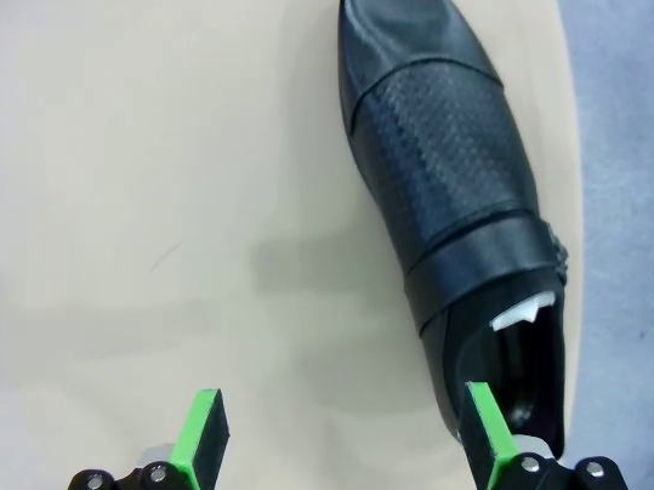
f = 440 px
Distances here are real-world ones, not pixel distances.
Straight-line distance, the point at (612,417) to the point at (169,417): 176.3 centimeters.
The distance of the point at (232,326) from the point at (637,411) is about 187.7 centimeters.
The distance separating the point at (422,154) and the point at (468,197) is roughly 2.8 centimeters.
